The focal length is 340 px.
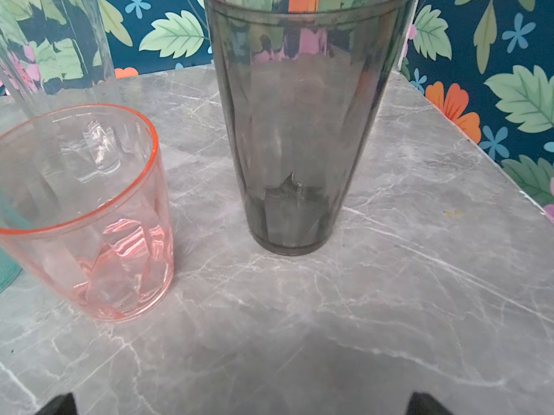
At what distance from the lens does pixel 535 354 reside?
0.610ft

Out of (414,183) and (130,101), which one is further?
(130,101)

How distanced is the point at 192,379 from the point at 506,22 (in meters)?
0.38

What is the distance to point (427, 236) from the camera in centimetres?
23.5

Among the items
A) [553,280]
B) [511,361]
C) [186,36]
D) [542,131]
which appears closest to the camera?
[511,361]

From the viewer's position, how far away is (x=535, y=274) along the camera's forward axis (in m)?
0.22

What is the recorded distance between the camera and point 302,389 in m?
0.17

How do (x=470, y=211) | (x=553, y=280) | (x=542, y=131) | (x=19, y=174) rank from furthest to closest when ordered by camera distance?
(x=542, y=131)
(x=470, y=211)
(x=553, y=280)
(x=19, y=174)

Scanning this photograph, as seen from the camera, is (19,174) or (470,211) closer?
(19,174)

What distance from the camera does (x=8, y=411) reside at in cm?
15.2

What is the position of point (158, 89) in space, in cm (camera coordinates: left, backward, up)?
(13.1, -36.2, 12.2)

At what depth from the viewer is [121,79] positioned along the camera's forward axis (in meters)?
0.41

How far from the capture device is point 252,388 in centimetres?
16.7

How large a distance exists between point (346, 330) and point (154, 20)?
0.38 m

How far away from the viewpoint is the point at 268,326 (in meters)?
0.19

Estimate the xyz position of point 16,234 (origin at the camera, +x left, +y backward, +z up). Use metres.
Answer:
(0.096, -0.113, -0.009)

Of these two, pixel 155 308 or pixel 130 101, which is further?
pixel 130 101

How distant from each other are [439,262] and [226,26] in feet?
0.59

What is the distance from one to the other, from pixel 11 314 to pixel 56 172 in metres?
0.09

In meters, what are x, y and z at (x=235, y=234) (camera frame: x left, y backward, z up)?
(0.029, -0.232, -0.018)

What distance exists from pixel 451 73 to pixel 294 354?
36.3 centimetres

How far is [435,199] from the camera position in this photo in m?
0.26

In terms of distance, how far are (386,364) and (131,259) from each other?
0.14 meters
